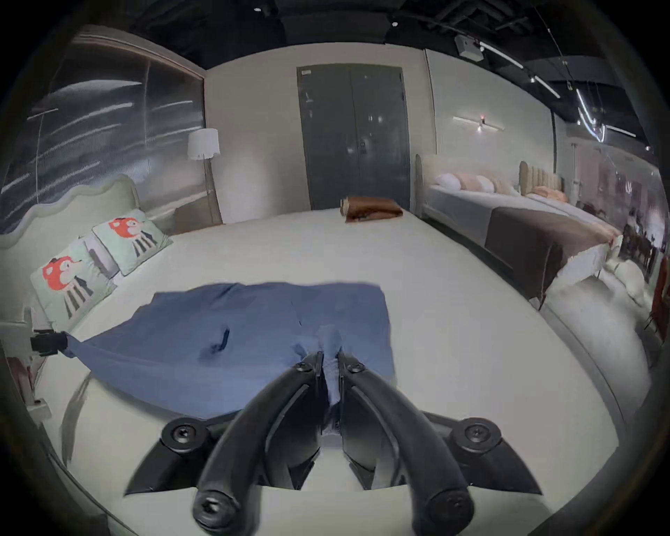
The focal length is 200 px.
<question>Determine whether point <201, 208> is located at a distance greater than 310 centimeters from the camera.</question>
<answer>no</answer>
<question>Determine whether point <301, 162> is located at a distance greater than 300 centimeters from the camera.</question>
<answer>no</answer>
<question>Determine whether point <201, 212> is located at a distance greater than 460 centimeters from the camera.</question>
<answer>no</answer>
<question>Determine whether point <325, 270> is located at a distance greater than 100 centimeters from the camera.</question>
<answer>no</answer>
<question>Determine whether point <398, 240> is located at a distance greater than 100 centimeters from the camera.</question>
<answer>no</answer>
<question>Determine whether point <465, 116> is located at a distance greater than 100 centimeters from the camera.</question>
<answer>yes</answer>
